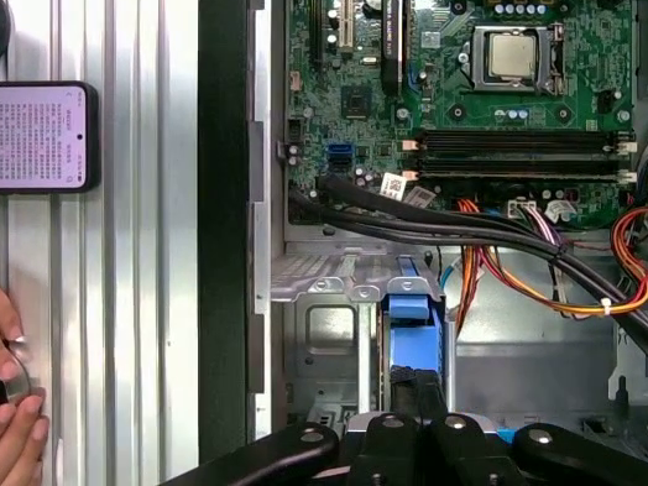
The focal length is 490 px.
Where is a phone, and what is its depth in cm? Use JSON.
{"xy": [40, 135], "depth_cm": 34.3}
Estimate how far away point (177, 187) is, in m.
0.358
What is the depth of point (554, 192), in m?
0.337
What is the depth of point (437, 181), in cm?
33.6
